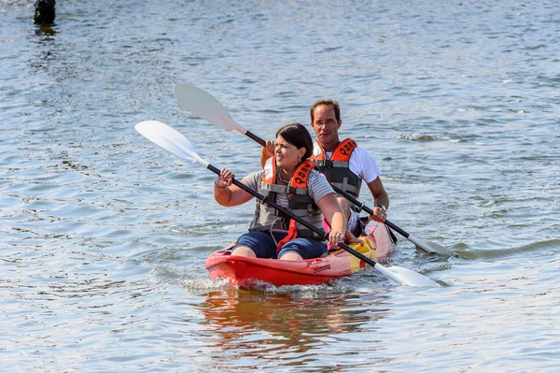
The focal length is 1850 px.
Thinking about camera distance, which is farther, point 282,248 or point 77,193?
point 77,193

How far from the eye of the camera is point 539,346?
404 inches

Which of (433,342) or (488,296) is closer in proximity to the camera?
(433,342)

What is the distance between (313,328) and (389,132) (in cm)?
1391

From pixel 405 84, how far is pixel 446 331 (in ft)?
68.1

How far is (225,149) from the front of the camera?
24047 mm

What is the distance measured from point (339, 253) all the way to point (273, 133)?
462 inches

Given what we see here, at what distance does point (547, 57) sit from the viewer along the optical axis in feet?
116

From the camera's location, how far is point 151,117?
90.8 feet

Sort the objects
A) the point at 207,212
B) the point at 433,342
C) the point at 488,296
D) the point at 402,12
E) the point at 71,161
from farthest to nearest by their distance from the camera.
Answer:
the point at 402,12, the point at 71,161, the point at 207,212, the point at 488,296, the point at 433,342

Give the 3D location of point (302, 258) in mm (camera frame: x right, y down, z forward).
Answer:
(162, 510, 13156)

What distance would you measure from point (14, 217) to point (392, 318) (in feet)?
22.5

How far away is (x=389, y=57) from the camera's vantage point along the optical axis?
3669 cm

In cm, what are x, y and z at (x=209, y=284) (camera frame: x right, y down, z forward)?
(-52, 73, 1372)

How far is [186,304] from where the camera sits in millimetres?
12906

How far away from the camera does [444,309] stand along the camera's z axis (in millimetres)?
12187

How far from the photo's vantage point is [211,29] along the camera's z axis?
44.3 metres

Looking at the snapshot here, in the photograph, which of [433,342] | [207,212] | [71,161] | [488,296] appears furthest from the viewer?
[71,161]

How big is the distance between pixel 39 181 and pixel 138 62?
659 inches

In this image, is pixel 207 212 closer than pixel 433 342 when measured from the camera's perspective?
No

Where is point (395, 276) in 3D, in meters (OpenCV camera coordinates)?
(0.85, 0.66, 13.64)

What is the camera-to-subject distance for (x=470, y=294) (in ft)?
42.4

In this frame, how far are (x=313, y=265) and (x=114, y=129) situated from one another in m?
13.4
